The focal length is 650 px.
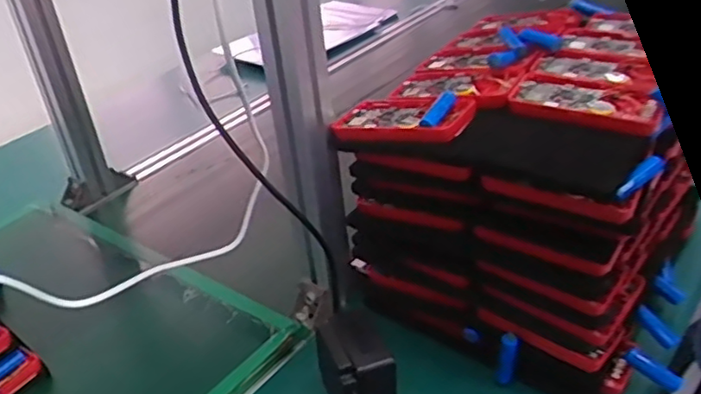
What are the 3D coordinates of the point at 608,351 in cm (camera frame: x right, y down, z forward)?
(21.8, 13.0, 54.7)

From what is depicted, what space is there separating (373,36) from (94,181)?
0.792 meters

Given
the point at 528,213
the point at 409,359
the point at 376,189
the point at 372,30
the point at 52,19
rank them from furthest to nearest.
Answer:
1. the point at 372,30
2. the point at 52,19
3. the point at 409,359
4. the point at 376,189
5. the point at 528,213

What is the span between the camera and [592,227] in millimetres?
509

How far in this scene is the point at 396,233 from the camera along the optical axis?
2.071 ft

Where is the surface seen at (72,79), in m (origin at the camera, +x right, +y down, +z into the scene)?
(-0.375, -0.159, 0.873)

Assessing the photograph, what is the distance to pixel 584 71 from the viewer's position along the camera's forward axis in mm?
599

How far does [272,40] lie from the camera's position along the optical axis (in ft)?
1.813

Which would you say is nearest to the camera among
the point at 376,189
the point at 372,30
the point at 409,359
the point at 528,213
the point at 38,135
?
the point at 528,213

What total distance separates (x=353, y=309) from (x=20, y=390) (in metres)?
0.341

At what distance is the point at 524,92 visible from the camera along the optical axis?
57.3 cm

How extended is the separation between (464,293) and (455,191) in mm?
110

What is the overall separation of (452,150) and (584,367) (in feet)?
0.713

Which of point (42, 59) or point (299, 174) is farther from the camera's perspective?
point (42, 59)

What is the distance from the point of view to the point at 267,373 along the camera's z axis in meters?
0.631

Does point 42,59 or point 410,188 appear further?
point 42,59

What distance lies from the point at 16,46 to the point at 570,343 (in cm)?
78.4

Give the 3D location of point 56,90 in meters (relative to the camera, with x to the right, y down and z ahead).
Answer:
(-0.399, -0.145, 0.878)

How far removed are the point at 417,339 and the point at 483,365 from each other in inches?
2.84

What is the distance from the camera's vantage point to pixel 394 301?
67.3 cm

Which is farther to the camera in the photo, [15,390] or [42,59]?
[42,59]

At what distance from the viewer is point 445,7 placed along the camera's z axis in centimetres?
159.3

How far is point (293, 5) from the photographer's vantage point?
20.86 inches
